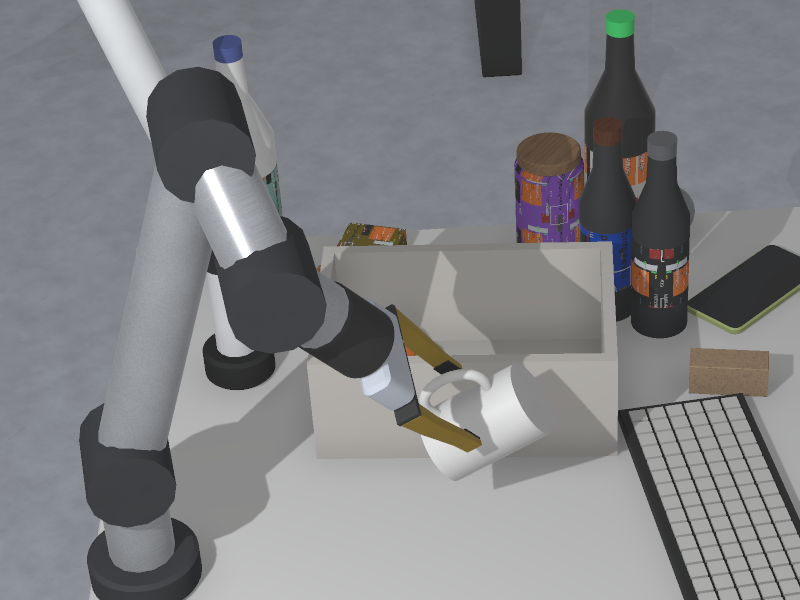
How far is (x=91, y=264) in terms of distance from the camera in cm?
407.8

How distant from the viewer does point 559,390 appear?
2053mm

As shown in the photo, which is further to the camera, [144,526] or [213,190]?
[144,526]

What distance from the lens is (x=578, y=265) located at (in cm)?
219.3

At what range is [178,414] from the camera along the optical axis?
2191mm

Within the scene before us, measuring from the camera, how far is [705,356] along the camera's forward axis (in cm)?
216.0

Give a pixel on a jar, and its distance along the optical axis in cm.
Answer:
(548, 188), 229.1 cm

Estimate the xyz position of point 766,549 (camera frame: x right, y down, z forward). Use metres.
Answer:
(0.338, 0.230, 1.954)

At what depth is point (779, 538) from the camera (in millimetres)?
1969

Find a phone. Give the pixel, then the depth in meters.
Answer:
(749, 290), 2.293 meters

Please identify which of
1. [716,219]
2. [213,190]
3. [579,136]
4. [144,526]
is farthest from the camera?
[579,136]

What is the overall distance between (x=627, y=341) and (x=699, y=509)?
0.291 meters

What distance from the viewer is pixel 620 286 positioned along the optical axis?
2.249 meters

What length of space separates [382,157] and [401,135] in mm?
90

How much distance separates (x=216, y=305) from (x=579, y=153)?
1.427 feet

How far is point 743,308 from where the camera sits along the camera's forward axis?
89.27 inches

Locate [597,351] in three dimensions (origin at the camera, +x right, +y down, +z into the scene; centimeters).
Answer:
(20.8, 5.4, 223.1)

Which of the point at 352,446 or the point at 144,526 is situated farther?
the point at 352,446

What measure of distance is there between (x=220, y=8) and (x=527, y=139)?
8.751ft
